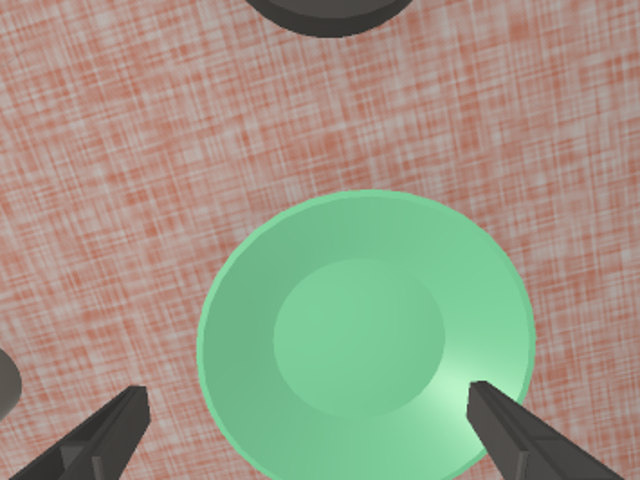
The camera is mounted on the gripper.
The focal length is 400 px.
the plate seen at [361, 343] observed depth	20 centimeters
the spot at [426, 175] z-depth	20 centimeters
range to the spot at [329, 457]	20 centimeters
